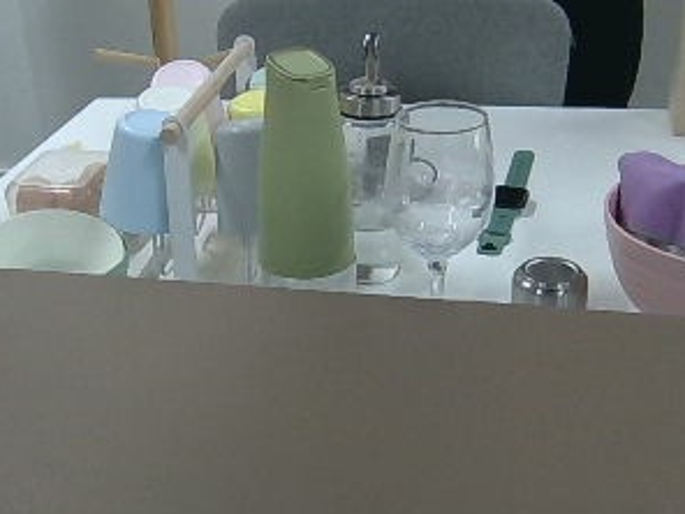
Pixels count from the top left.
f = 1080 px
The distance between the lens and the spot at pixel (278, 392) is sixty-one centimetres.
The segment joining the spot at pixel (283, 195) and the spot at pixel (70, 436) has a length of twenty-four centimetres.
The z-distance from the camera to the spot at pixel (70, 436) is fifty-seven centimetres.
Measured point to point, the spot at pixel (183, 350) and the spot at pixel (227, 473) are twelve centimetres apart.
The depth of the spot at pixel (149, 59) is one hundred six centimetres.
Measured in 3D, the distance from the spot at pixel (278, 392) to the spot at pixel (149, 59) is fifty-five centimetres.
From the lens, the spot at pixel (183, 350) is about sixty-five centimetres away.
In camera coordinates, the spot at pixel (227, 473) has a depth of fifty-four centimetres.
